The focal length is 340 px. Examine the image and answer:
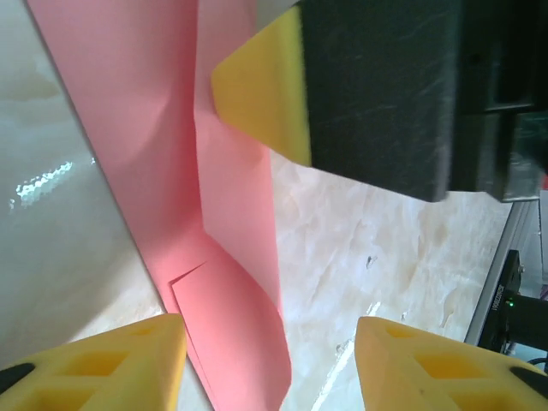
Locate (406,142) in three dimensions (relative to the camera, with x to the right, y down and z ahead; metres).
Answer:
(0.026, -0.012, 0.062)

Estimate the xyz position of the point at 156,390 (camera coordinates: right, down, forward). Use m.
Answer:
(-0.024, 0.039, 0.071)

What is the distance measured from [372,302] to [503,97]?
17.4cm

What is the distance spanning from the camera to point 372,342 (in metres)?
0.08

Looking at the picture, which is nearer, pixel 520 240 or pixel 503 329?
pixel 503 329

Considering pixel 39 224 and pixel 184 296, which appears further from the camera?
pixel 184 296

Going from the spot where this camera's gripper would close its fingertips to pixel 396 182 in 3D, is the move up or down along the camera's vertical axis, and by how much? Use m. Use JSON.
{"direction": "up", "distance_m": 0.039}

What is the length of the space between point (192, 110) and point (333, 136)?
0.07m

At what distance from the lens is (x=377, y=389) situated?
3.02 inches

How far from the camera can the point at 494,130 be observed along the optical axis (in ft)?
0.21

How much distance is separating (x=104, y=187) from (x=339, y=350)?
155 millimetres

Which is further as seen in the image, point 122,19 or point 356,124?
point 122,19

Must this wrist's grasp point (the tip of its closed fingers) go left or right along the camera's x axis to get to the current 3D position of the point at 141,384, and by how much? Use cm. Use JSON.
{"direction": "left", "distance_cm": 2.5}

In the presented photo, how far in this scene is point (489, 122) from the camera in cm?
6.3

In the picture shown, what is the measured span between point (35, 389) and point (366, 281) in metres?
0.18

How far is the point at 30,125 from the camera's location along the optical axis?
0.09 metres

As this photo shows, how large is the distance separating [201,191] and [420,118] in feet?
0.27

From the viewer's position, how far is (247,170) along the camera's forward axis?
0.13 meters

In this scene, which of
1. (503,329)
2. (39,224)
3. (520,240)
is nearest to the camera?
(39,224)

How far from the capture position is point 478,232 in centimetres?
37.2

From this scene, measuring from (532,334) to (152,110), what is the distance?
491 millimetres

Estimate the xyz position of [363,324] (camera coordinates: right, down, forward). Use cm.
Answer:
(2.5, 3.0, 8.7)

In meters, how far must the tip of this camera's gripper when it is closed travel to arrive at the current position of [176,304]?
0.04

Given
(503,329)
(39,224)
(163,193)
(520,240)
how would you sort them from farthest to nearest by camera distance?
(520,240) > (503,329) > (163,193) > (39,224)

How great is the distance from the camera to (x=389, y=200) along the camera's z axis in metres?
0.22

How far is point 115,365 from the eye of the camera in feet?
0.23

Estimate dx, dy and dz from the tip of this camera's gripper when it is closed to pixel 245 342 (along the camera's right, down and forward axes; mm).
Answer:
(-11, 22, 47)
